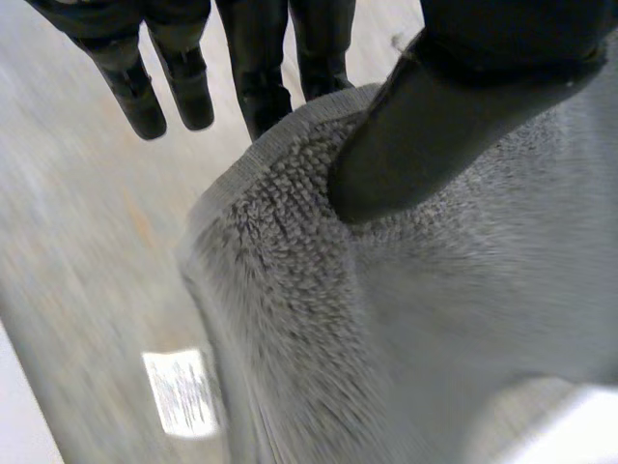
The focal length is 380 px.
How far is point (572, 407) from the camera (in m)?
0.563
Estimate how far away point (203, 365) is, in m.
0.544
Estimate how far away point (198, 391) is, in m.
0.535
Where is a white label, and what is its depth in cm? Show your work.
Position in the image: (182, 392)
Endpoints: (172, 353), (196, 439)
Size in pixels = sqrt((196 - 172)^2 + (439 - 353)^2) = 89 px
Physical size: about 12.2 cm
Depth = focal length * physical size / size in pixels = 380 * 12.2 / 89 = 52.1 cm
